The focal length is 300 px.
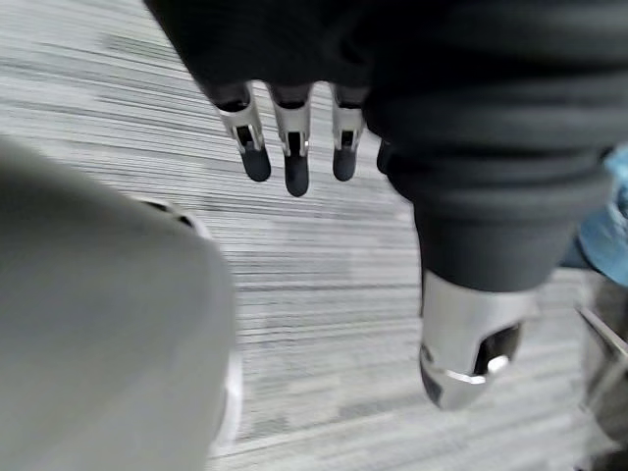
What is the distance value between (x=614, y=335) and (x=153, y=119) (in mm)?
1384

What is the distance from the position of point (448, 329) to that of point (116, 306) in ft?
0.373

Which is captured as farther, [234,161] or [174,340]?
[234,161]

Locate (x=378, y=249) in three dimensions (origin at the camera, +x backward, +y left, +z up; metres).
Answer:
(-0.670, -0.125, -0.014)

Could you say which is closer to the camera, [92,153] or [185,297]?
[185,297]

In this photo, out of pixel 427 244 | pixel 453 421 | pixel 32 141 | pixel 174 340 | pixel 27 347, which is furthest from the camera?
pixel 453 421

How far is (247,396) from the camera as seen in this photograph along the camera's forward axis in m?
0.541

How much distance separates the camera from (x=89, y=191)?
11.9 centimetres

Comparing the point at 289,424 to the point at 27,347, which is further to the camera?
the point at 289,424

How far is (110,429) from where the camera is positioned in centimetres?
10.6

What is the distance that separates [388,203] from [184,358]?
611 mm

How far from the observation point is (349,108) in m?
0.129

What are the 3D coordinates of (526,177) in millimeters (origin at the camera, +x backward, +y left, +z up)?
(-46, -31, 10)

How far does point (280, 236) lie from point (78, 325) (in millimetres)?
483

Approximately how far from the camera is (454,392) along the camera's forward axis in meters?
0.080

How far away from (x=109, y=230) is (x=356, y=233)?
1.833 ft

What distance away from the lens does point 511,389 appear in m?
0.837

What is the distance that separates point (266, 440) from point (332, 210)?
0.459m

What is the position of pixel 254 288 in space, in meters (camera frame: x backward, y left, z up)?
(-0.557, 0.128, -0.085)

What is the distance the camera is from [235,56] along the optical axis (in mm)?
70

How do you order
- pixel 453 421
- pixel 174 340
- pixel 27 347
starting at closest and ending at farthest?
pixel 27 347 < pixel 174 340 < pixel 453 421

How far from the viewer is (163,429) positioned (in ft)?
0.413

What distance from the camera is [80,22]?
47.0 centimetres
